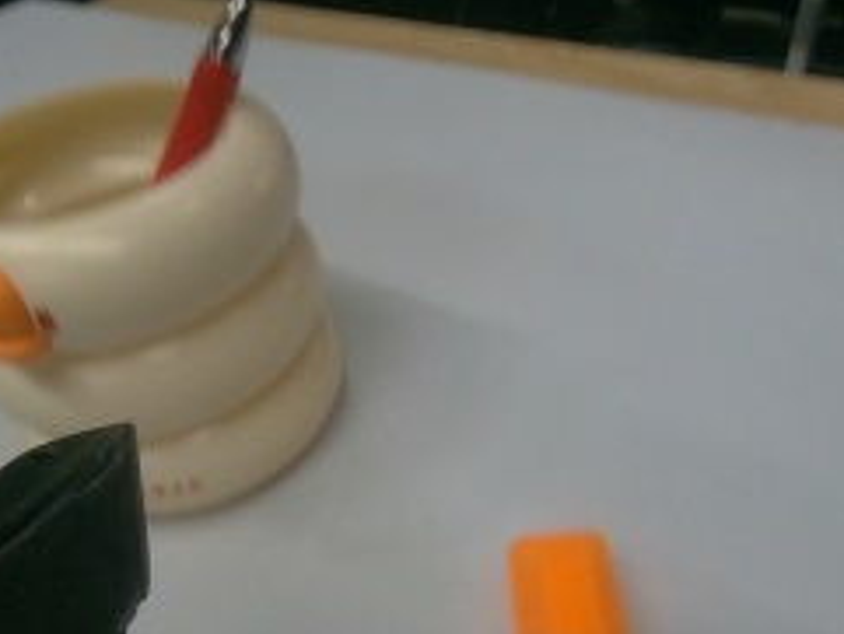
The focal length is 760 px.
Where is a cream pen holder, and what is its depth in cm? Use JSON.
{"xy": [127, 285], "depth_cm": 16.9}
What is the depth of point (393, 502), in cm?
22.8
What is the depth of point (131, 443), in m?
0.08
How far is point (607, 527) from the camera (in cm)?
21.5
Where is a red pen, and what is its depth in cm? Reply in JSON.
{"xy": [222, 61], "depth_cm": 18.7}
